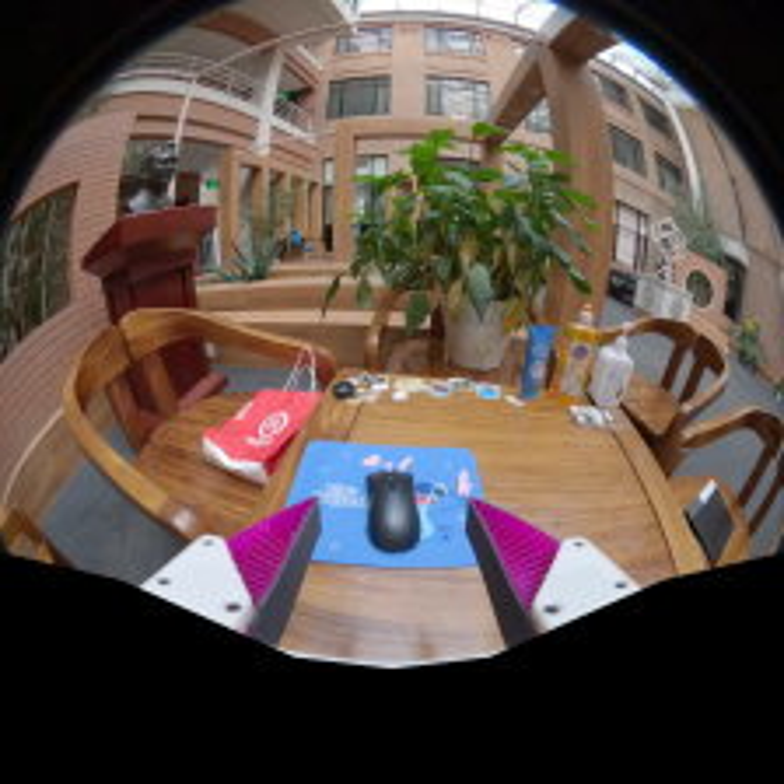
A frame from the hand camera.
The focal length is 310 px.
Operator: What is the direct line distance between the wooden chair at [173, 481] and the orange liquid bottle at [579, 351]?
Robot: 0.951 m
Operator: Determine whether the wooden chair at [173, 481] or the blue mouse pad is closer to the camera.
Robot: the blue mouse pad
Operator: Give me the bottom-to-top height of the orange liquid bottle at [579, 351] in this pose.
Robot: 0.171 m
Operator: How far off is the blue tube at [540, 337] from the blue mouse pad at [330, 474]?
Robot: 0.463 m
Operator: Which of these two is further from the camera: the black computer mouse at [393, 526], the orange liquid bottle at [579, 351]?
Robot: the orange liquid bottle
